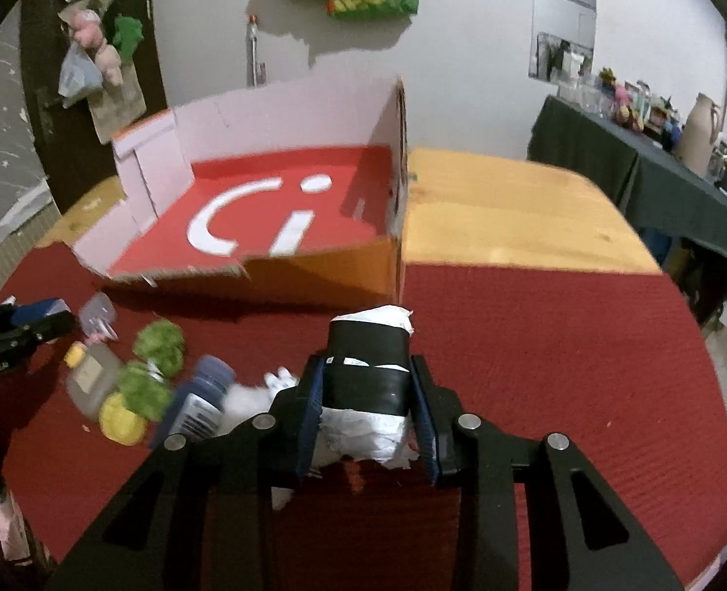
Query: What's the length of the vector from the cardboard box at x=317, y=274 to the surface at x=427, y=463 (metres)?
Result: 0.102 metres
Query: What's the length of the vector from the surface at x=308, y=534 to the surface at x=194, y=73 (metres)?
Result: 1.724 metres
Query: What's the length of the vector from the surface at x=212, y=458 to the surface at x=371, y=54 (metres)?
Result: 1.325 metres
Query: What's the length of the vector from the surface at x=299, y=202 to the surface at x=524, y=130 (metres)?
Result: 1.234 metres
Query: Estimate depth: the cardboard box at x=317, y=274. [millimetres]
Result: 147 millimetres
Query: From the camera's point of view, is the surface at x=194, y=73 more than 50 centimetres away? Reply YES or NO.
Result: YES
